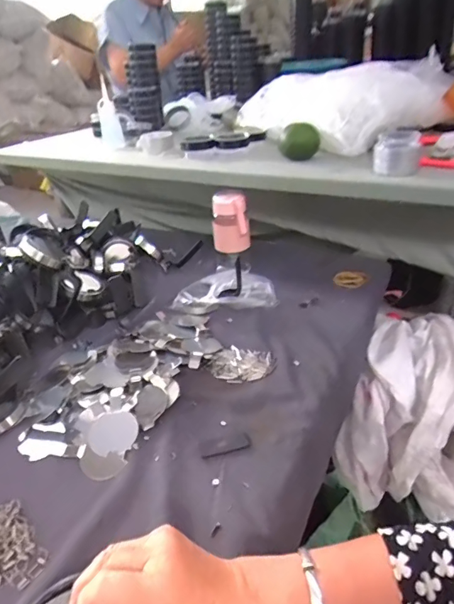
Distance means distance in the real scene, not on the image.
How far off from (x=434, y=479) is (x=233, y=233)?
537mm

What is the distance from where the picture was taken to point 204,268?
871 millimetres

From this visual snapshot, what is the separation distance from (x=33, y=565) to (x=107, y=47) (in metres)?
1.628

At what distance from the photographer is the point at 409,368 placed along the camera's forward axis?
740mm

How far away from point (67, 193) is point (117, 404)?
87.0 cm

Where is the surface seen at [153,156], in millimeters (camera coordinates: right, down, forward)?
(-152, -304, 922)

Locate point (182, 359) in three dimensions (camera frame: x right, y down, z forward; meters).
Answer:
(-0.059, 0.077, 0.594)

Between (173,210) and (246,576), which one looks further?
(173,210)

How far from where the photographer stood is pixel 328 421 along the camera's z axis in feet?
1.708

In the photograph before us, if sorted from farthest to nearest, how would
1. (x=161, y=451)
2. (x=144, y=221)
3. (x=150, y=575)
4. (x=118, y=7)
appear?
(x=118, y=7) → (x=144, y=221) → (x=161, y=451) → (x=150, y=575)

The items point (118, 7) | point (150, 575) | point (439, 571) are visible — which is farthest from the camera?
point (118, 7)

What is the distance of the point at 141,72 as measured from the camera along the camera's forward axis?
3.615 feet

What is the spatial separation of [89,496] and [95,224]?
526 millimetres

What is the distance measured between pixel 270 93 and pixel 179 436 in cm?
74.6

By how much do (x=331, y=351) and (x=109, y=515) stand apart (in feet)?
1.131

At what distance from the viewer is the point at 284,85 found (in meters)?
0.910

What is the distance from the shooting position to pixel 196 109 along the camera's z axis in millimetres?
1239

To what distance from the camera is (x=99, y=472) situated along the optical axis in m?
0.472

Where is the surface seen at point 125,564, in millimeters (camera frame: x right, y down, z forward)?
(-67, 172, 291)

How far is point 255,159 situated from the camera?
2.889 ft

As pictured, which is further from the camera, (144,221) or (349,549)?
(144,221)

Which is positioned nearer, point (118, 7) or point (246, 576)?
point (246, 576)

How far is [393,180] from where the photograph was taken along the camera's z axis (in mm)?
643
